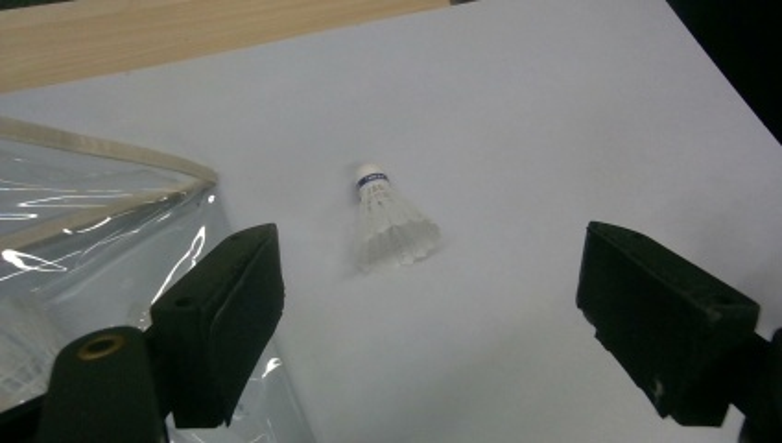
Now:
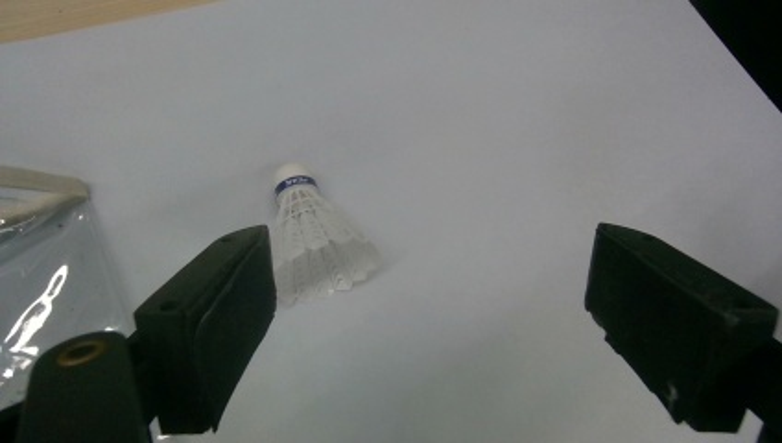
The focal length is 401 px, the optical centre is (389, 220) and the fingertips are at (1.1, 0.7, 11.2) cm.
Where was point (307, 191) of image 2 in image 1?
[381, 184]
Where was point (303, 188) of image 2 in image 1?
[379, 183]
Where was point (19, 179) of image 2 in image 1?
[178, 165]
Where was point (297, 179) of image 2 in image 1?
[375, 176]
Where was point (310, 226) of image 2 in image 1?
[383, 213]
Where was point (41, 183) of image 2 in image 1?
[190, 169]
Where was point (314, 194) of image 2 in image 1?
[387, 187]
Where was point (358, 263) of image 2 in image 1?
[420, 243]
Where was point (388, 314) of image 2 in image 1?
[441, 286]
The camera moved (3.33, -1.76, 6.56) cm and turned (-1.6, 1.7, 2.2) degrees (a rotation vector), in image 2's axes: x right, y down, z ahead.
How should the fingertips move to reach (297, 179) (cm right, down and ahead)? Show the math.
Same point in image 1: (375, 176)
Lens distortion: small
With the camera's turn undone = (375, 176) rotated by (1.6, -1.7, -2.2) degrees = (361, 165)
Shift in x = 361 - 297 = 64 px
Pixels from centre = 361 - 389 = -28 px
Depth = (focal length * move right - pixels from centre * move ahead) / shift = (401 * 3.33 - (-28) * 6.56) / 64 = (1335.33 - (-183.68)) / 64 = 1519.01 / 64 = 23.7 cm
Right of the camera = (x - centre x) * depth / focal length = (297 - 389) * 23.7 / 401 = -5.4 cm
Down from the camera = (y - centre y) * depth / focal length = (179 - 220) * 23.7 / 401 = -2.4 cm
From the fingertips = (right, down, depth) - fingertips = (-5.4, -2.4, 23.7) - (1.1, 0.7, 11.2) = (-6.5, -3.1, 12.5) cm
Is that point where the fingertips would close? no
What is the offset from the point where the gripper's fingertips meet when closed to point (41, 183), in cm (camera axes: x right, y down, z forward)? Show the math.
Same point in image 1: (190, 169)
Lens distortion: small
With the camera's turn undone = (190, 169) rotated by (1.6, -1.7, -2.2) degrees = (172, 165)
Shift in x = 172 - 41 = 131 px
Pixels from centre = 172 - 389 = -217 px
Depth = (focal length * move right - pixels from centre * move ahead) / shift = (401 * 3.33 - (-217) * 6.56) / 131 = (1335.33 - (-1423.52)) / 131 = 2758.85 / 131 = 21.1 cm
Right of the camera ~ -18.6 cm
Down from the camera ~ -2.0 cm
From the fingertips = (right, down, depth) - fingertips = (-18.6, -2.0, 21.1) - (1.1, 0.7, 11.2) = (-19.7, -2.7, 9.9) cm
Is that point where the fingertips would close? no
